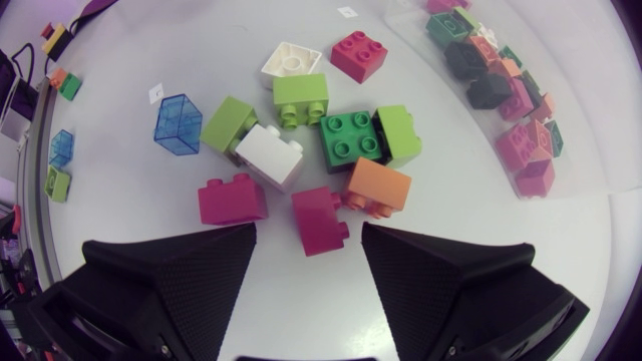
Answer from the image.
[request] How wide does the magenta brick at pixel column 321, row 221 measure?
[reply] approximately 20 millimetres
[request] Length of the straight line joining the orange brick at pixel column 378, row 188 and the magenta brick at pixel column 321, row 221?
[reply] approximately 33 millimetres
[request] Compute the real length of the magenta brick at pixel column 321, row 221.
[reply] approximately 31 millimetres
